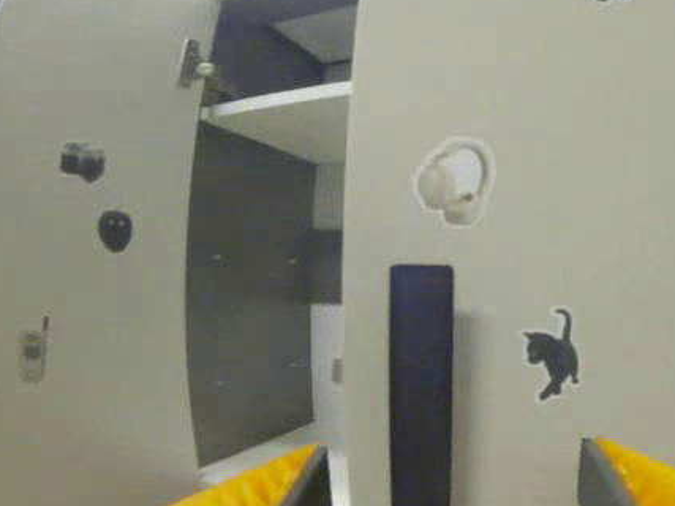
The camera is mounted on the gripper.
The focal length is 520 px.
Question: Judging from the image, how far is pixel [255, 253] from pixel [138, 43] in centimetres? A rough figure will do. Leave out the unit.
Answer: 32

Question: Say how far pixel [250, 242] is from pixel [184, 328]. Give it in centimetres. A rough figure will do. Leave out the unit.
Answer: 16

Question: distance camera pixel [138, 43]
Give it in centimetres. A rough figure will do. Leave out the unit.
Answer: 43

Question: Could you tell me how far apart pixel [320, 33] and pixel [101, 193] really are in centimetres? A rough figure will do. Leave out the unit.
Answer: 40

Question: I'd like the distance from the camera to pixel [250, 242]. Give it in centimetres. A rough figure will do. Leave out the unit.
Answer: 62

